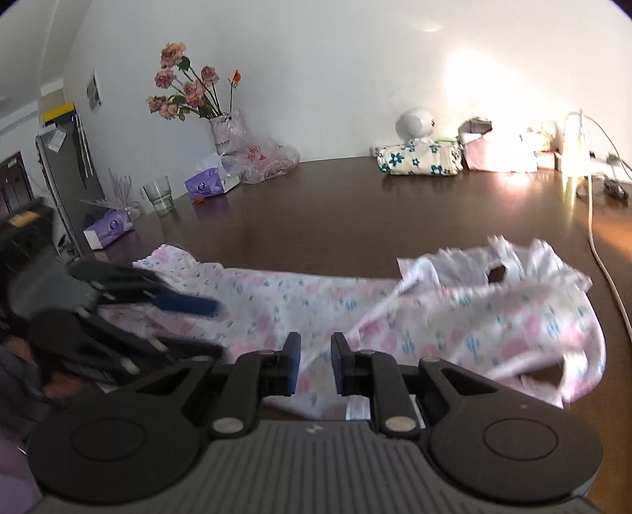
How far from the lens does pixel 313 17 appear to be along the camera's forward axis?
627 mm

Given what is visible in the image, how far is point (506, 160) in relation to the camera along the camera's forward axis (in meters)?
0.48

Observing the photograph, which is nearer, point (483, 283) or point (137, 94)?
point (483, 283)

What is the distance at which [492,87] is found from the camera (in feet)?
1.71

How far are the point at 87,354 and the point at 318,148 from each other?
0.89 m

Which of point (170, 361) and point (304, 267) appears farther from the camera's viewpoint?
point (304, 267)

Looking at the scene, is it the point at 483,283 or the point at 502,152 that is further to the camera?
the point at 502,152

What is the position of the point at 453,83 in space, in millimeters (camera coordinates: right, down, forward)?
(343, -467, 570)

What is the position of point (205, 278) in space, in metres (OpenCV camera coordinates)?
(-0.135, 0.011, 0.340)

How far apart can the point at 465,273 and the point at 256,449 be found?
24.0 centimetres

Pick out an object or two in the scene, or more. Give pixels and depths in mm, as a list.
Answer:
- table (335,213): 465 mm

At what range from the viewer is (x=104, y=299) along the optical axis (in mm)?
189

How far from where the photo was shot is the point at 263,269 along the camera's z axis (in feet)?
1.18

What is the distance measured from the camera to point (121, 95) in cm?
138.2

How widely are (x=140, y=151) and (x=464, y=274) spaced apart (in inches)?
78.49

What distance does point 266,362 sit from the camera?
93 mm

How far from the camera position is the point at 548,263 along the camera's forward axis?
0.692 ft

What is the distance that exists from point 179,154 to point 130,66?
0.77 m
